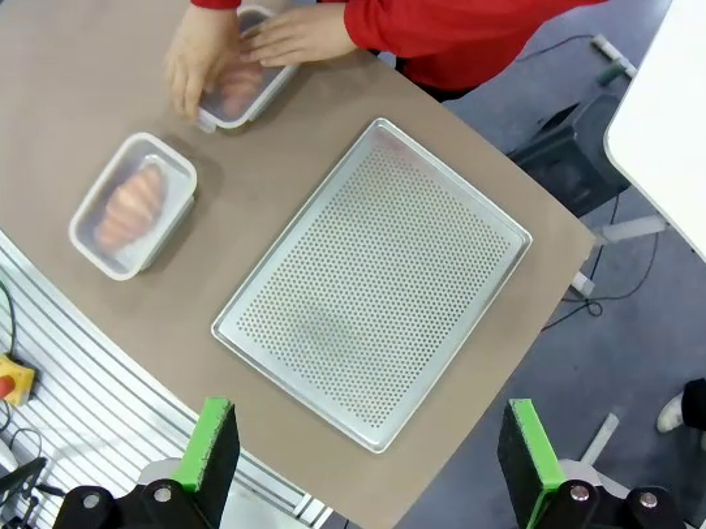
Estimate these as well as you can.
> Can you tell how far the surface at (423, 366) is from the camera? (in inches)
26.6 in.
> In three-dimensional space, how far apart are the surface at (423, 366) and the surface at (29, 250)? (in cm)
65.2 cm.
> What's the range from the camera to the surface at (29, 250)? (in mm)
639 mm.
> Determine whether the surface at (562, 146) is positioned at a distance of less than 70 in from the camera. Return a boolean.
True
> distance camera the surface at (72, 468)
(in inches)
29.4 in.
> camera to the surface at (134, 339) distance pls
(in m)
0.645 m.
